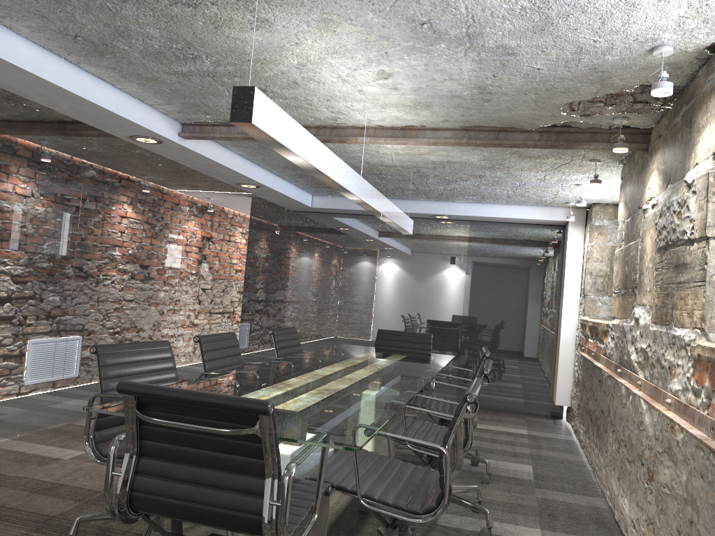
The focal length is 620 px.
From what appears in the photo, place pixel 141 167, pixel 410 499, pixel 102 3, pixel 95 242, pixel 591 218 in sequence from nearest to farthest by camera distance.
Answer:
pixel 410 499 → pixel 102 3 → pixel 95 242 → pixel 141 167 → pixel 591 218

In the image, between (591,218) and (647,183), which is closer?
(647,183)

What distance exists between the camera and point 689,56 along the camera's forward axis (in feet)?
7.76

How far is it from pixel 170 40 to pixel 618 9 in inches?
70.0

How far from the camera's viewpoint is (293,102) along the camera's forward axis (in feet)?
11.2

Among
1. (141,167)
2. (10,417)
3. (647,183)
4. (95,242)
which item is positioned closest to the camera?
(647,183)

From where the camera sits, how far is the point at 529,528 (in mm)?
3194

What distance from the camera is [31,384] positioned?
4.18 meters

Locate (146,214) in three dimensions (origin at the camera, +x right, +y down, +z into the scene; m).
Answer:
(-1.82, -0.46, 5.33)

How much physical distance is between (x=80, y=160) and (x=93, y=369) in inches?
62.8

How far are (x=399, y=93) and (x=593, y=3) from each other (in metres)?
1.22

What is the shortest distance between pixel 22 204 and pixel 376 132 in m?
2.32

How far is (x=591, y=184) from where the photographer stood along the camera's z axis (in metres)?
4.14

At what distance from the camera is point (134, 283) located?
5239mm

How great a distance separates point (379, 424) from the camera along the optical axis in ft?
6.80

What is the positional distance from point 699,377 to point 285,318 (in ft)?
18.0

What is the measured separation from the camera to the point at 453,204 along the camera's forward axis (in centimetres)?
642

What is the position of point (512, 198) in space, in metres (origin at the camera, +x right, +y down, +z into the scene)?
(1.48, -0.66, 5.92)

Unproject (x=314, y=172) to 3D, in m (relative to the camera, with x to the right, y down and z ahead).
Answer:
(-0.18, -0.40, 2.59)

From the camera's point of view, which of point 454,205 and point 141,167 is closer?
point 141,167

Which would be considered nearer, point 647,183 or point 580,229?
point 647,183

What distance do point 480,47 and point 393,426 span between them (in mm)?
1877

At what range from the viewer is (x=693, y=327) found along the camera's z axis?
2.29 meters
